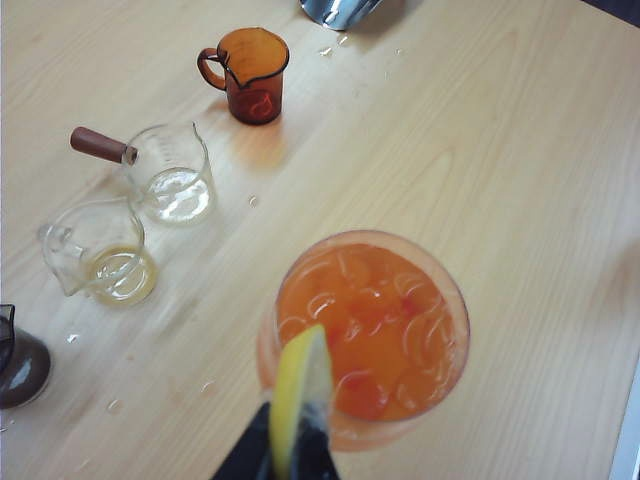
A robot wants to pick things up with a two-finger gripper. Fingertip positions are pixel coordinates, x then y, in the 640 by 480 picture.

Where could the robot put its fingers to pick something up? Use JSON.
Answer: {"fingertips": [[207, 79], [299, 82]]}

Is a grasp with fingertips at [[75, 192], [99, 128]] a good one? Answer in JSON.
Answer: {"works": true}

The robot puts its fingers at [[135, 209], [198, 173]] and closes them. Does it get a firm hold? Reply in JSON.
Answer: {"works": false, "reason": "misses"}

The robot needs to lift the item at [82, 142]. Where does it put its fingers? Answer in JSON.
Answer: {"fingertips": [[105, 182], [124, 141]]}

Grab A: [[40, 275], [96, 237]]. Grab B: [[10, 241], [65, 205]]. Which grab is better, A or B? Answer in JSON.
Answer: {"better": "A", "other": "misses"}

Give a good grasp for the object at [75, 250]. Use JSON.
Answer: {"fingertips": [[37, 263], [95, 260]]}

